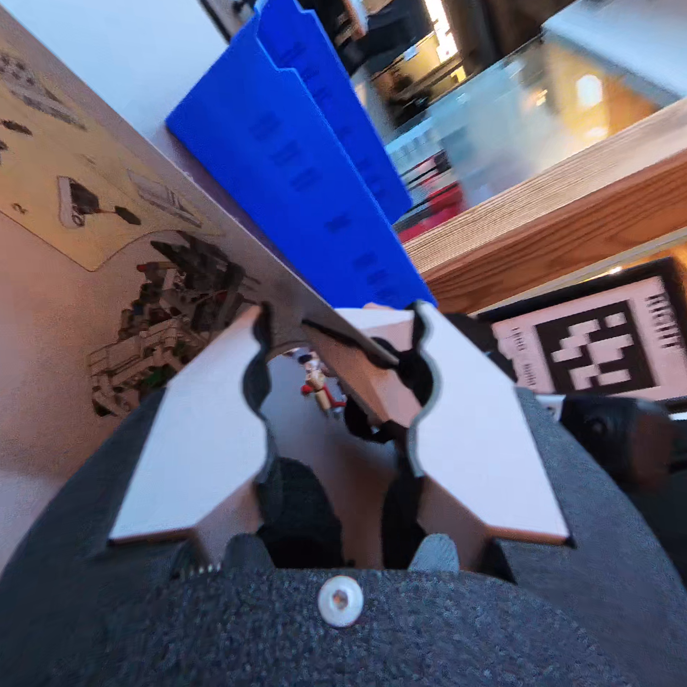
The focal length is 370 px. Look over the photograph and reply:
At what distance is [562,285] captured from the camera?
2.709 ft

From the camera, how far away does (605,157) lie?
72.9 centimetres

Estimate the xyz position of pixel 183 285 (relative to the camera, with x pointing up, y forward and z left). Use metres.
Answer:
(0.026, 0.162, 0.070)

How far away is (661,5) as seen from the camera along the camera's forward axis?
3210mm

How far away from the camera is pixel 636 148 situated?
2.290 feet

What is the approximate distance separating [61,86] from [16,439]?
0.366ft

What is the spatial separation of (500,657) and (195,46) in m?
0.476

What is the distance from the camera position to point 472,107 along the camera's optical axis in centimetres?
445.7

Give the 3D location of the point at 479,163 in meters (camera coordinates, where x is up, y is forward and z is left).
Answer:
(1.943, 3.957, -1.457)

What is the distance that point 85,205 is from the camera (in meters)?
0.142

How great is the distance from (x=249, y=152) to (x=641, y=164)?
0.752m

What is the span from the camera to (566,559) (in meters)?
0.058

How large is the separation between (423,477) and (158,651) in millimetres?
47

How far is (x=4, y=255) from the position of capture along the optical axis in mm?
147

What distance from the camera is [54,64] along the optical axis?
0.310 ft

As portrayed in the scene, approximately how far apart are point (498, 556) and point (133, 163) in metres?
0.142

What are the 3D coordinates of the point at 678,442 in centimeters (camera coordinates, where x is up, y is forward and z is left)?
(-8.7, 32.7, -29.8)

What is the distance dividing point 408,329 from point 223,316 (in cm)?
9.0
